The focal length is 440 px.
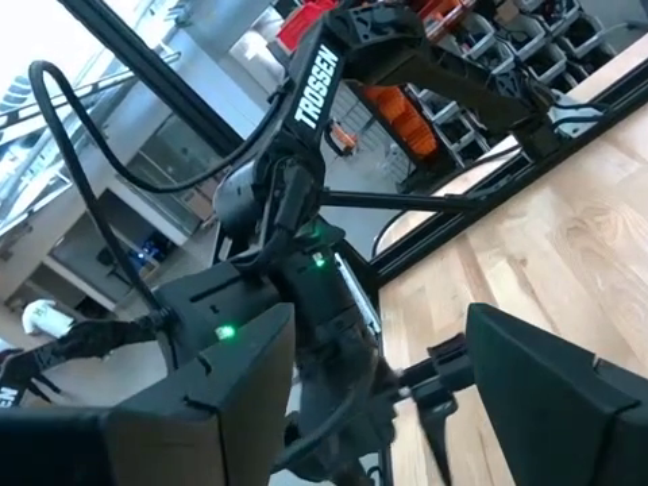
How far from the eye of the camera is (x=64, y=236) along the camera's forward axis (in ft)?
17.04

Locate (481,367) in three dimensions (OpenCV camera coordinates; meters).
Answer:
(0.035, 0.028, 0.095)

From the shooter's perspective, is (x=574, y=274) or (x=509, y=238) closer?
(x=574, y=274)

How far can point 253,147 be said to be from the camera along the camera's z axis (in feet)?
1.07

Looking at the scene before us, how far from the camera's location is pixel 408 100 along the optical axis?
2537mm

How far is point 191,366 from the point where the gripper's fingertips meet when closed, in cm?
5.2

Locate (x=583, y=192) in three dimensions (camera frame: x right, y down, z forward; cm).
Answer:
(34.8, -6.8, 57.0)

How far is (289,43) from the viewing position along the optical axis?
8.040 ft

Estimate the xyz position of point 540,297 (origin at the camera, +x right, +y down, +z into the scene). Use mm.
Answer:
(254, 64, 502)

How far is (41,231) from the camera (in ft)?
16.84

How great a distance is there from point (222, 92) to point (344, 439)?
5418mm

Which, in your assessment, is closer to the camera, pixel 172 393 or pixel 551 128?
pixel 172 393

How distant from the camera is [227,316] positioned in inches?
9.66

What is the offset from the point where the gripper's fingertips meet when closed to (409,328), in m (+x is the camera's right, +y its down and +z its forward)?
(0.113, 0.108, 0.532)

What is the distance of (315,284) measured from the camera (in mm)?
286

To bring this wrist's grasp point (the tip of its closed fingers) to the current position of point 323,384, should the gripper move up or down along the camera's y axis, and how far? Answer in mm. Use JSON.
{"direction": "down", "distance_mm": 68}

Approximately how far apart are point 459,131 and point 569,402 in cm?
238.5

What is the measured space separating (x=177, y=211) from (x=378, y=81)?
527.5 cm

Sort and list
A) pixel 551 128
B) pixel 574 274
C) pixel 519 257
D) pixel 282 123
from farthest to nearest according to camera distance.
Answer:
1. pixel 551 128
2. pixel 519 257
3. pixel 574 274
4. pixel 282 123

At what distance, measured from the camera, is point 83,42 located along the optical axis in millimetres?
4212

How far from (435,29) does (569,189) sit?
5.562ft

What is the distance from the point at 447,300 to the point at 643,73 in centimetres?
43.8

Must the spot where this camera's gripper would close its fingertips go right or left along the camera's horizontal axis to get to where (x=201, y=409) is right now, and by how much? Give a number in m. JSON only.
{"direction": "left", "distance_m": 0.030}

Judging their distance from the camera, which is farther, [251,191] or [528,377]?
[251,191]

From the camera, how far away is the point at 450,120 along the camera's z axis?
7.360ft

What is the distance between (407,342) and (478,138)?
1.86m

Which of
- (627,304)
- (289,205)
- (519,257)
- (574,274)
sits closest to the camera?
(289,205)
